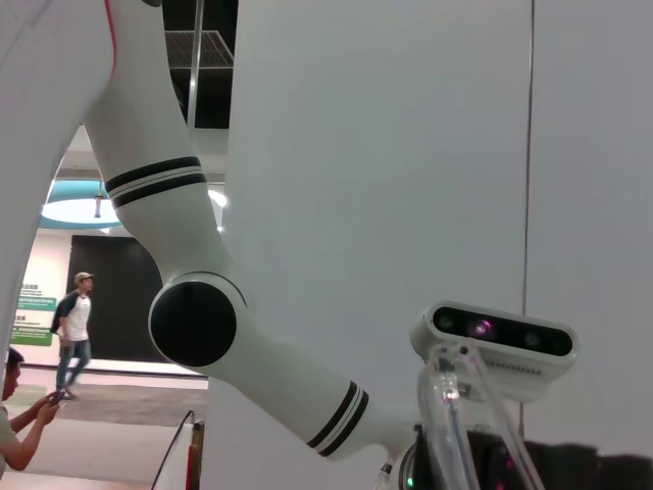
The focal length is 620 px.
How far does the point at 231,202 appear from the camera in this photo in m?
0.815

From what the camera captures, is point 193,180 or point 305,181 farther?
point 305,181

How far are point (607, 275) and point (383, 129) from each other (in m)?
0.323

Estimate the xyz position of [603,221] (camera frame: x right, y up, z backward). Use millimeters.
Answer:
(319, 31, -735)

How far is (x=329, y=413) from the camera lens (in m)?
0.414

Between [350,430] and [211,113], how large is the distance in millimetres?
3221

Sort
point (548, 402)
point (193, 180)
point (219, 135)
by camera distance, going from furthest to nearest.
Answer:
point (219, 135), point (548, 402), point (193, 180)

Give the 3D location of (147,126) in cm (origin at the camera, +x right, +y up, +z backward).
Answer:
(-12.0, 7.8, -40.3)

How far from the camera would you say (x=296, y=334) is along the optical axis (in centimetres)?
79.2

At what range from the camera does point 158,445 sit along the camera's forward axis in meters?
3.896

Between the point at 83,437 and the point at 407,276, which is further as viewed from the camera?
the point at 83,437

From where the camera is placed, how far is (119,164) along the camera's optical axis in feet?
1.325

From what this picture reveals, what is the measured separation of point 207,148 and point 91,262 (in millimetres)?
2211

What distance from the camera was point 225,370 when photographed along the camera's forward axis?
1.322 feet

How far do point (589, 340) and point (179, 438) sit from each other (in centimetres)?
167.7

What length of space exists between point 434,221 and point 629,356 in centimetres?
27.1

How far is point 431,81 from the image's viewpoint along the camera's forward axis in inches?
31.12

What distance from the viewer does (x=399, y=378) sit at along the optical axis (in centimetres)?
76.3

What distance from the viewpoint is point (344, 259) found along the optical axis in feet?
2.587

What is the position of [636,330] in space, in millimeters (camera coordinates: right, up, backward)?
(347, -95, -716)

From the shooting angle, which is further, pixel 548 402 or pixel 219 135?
pixel 219 135

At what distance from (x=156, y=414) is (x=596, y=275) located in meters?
4.119

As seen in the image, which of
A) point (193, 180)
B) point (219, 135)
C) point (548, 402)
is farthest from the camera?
point (219, 135)
